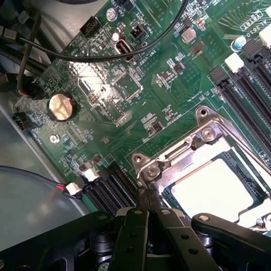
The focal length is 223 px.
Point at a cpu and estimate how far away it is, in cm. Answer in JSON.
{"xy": [211, 189], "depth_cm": 14.9}
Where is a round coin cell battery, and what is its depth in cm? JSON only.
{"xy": [61, 106], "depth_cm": 16.8}
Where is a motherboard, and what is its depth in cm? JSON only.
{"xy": [135, 84], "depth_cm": 15.5}
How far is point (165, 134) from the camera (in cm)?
15.7
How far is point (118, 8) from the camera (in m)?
0.146
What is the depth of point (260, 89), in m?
0.132
